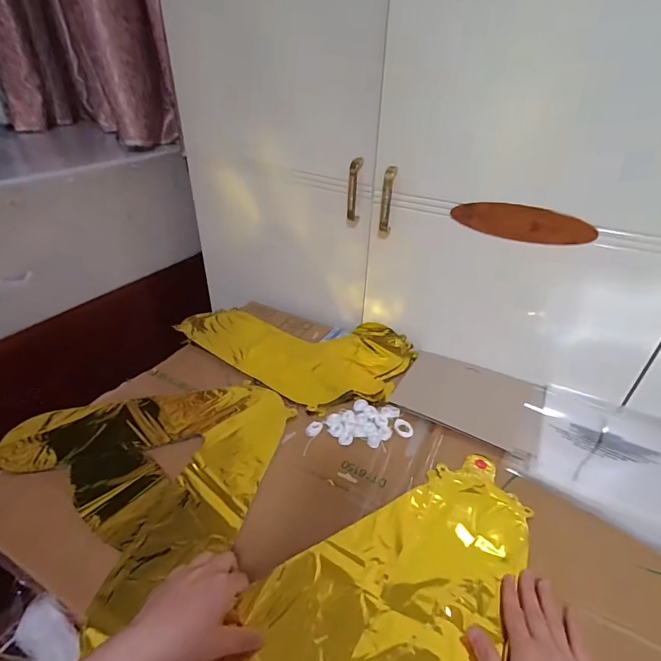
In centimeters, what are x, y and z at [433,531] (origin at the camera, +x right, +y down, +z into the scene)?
(12.2, 23.8, 46.8)

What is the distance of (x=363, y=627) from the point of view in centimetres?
38.7

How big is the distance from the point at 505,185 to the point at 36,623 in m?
1.098

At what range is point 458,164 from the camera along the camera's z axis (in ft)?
2.205

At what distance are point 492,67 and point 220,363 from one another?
25.72 inches

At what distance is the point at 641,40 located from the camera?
531 millimetres

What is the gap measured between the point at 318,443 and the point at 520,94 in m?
0.625

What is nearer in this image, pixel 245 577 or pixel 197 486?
pixel 245 577

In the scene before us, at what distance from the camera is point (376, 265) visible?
2.337 feet

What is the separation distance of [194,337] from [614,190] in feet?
2.410

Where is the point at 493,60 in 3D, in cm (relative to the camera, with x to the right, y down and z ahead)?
(25.5, -41.9, 62.0)

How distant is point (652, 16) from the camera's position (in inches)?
20.31

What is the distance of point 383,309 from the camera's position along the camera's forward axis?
2.445 ft

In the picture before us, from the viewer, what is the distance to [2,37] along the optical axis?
1129mm

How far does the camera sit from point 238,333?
77.4cm

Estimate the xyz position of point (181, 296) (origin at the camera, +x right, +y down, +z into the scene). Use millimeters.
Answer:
(-387, -89, 1048)

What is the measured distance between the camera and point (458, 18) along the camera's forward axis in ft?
1.948

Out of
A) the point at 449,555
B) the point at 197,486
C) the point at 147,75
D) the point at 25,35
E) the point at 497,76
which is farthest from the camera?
the point at 25,35

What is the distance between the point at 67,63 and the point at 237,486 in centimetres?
141.0

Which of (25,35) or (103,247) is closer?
(103,247)

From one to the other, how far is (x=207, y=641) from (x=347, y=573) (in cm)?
14.9

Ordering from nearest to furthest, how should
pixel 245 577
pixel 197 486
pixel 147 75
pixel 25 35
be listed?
pixel 245 577
pixel 197 486
pixel 147 75
pixel 25 35
